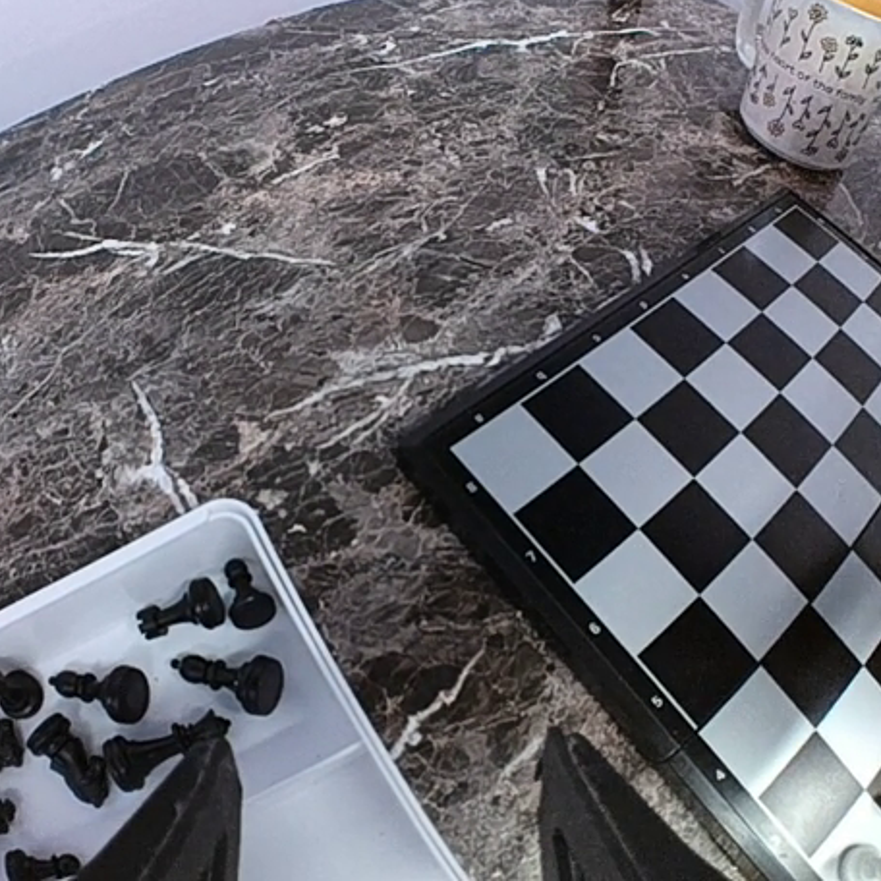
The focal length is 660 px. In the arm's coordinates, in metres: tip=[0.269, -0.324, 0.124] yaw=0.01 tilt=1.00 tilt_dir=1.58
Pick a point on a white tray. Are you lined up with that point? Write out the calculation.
White tray: at (333, 812)
Spot straight below the gripper: (389, 787)
Gap right in the picture ≈ -0.017 m
Gap up in the picture ≈ -0.007 m
Picture right, in the arm's axes = (cos(yaw), sin(yaw)) = (cos(0.01), sin(0.01)) = (1.000, 0.010)
Picture up, in the arm's axes = (-sin(yaw), cos(yaw)) = (-0.010, 1.000)
Move = gap right × picture right + gap up × picture up = -0.017 × (1.000, 0.010) + (-0.007) × (-0.010, 1.000) = (-0.017, -0.007) m
Goal = tip + move = (0.269, -0.324) + (-0.017, -0.007) = (0.252, -0.331) m
Length of the move = √((-0.017)² + (-0.007)²) = 0.018 m
Lined up (within 0.02 m)? 0.018 < 0.02, so yes
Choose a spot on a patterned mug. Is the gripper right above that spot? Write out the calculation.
Patterned mug: at (822, 35)
Spot straight below the gripper: (389, 787)
Gap right in the picture ≈ 0.255 m
Gap up in the picture ≈ 0.326 m
Picture right, in the arm's axes = (cos(yaw), sin(yaw)) = (cos(0.01), sin(0.01)) = (1.000, 0.010)
Picture up, in the arm's axes = (-sin(yaw), cos(yaw)) = (-0.010, 1.000)
Move = gap right × picture right + gap up × picture up = 0.255 × (1.000, 0.010) + 0.326 × (-0.010, 1.000) = (0.252, 0.329) m
Goal = tip + move = (0.269, -0.324) + (0.252, 0.329) = (0.521, 0.005) m
Length of the move = √(0.252² + 0.329²) = 0.414 m
Lined up (within 0.02 m)? 0.414 ≥ 0.02, so no
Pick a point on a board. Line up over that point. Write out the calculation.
Board: at (735, 485)
Spot straight below the gripper: (389, 787)
Gap right in the picture ≈ 0.129 m
Gap up in the picture ≈ 0.094 m
Picture right, in the arm's axes = (cos(yaw), sin(yaw)) = (cos(0.01), sin(0.01)) = (1.000, 0.010)
Picture up, in the arm's axes = (-sin(yaw), cos(yaw)) = (-0.010, 1.000)
Move = gap right × picture right + gap up × picture up = 0.129 × (1.000, 0.010) + 0.094 × (-0.010, 1.000) = (0.128, 0.095) m
Goal = tip + move = (0.269, -0.324) + (0.128, 0.095) = (0.397, -0.229) m
Length of the move = √(0.128² + 0.095²) = 0.159 m
Lined up before moving (within 0.02 m)? 0.159 ≥ 0.02, so no
